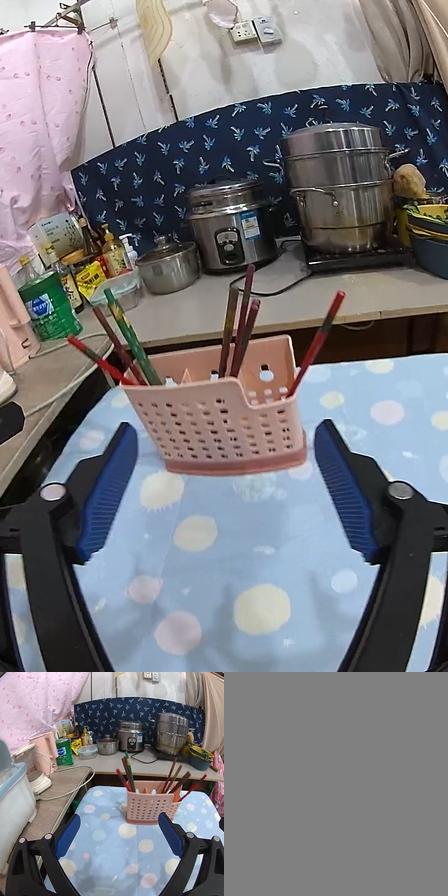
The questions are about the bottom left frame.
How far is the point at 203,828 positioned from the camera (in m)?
0.274

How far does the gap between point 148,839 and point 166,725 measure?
72.2 cm

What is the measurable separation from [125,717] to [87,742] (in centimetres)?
45.1

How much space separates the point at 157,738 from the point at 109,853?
809mm

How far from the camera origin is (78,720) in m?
0.994

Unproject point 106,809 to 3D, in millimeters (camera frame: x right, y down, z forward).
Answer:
(-24, 103, 426)

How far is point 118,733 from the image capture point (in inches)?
32.28

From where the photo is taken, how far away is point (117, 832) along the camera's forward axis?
334 mm

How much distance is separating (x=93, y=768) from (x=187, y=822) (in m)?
0.588

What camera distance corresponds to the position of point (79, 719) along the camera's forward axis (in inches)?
38.56

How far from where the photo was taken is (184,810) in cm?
37.3

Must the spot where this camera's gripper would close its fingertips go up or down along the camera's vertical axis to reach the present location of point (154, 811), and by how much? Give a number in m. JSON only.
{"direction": "down", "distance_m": 0.053}

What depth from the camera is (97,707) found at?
87.6 centimetres

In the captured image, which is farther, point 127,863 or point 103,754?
point 103,754

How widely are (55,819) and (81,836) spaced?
103mm

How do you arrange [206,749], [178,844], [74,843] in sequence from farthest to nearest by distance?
[206,749] > [74,843] > [178,844]

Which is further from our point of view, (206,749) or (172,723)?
(206,749)

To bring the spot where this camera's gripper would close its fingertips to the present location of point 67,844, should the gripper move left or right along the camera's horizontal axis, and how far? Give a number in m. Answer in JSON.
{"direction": "left", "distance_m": 0.047}

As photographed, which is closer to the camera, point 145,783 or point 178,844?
point 178,844

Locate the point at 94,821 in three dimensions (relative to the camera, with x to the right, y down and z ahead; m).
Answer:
(-0.067, 0.141, 0.377)

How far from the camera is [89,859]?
0.255m

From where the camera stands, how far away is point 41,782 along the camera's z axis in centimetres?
45.1

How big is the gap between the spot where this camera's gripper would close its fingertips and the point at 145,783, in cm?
22.2

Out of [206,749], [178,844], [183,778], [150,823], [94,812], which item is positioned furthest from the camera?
[206,749]

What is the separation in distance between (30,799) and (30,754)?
0.250 m

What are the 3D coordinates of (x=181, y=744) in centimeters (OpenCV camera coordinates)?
(53.0, -30.4, 64.1)

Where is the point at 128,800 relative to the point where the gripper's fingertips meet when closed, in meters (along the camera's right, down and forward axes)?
(0.040, 0.013, 0.175)
